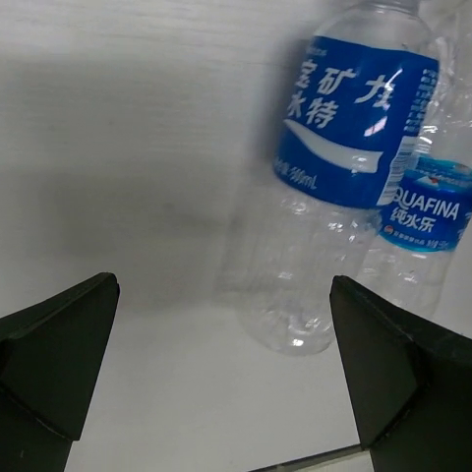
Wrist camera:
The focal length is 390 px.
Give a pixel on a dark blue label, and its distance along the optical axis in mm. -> (354,127), 163 millimeters
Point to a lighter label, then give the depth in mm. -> (434,209), 202 millimeters
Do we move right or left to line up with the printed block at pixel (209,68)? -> There isn't a printed block in this view.
